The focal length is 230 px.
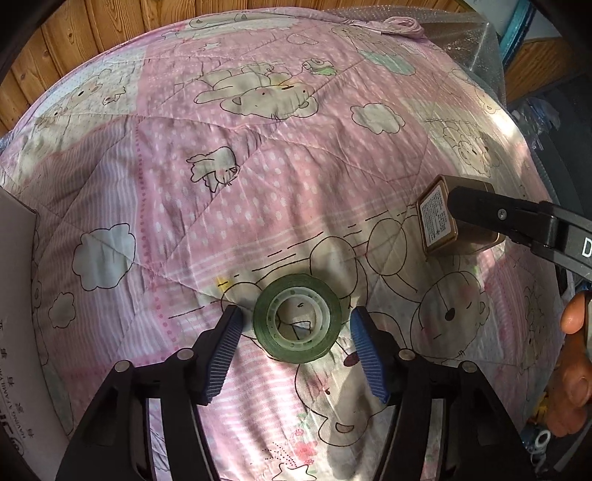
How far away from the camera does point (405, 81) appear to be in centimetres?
22.5

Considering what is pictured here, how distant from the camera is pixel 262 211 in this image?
5.40 inches

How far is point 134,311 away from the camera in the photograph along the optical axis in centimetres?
10.8

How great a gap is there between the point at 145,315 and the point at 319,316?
0.102 metres

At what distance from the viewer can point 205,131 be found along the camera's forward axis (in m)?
0.148

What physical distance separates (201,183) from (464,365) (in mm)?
171

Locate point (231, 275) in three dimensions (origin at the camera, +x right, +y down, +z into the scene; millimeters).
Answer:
(-36, 14, 124)

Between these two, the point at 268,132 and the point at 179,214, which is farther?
the point at 268,132

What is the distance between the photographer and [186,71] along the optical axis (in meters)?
0.170

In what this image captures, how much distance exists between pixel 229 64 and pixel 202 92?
6.2 cm

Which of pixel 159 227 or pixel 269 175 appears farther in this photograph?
pixel 269 175

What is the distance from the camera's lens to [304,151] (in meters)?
0.154

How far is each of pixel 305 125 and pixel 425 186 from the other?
0.113 meters

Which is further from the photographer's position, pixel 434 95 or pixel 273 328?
pixel 434 95

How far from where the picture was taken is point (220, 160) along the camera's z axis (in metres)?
0.142

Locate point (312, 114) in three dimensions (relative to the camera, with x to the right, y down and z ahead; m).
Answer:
(0.014, -0.115, 0.168)

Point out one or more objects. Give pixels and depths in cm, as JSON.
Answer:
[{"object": "green tape roll", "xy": [265, 318], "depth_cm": 11.5}, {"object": "pink cartoon quilt", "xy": [259, 185], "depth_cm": 14.2}, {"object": "gold tin", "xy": [437, 218], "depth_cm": 13.0}]

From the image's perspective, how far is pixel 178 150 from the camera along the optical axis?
14.0 cm
